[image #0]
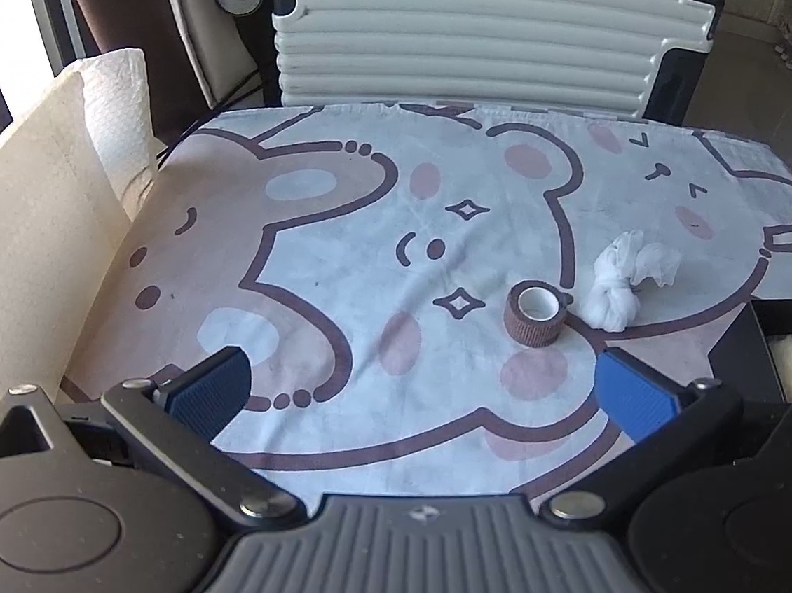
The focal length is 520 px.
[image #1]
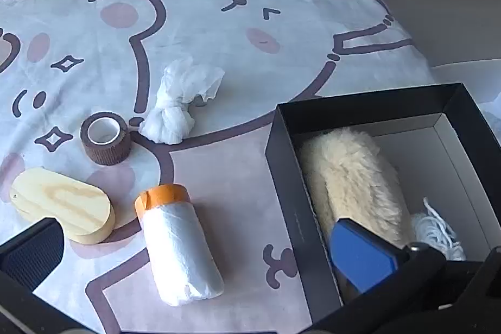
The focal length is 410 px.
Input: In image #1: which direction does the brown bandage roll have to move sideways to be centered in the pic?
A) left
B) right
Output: B) right
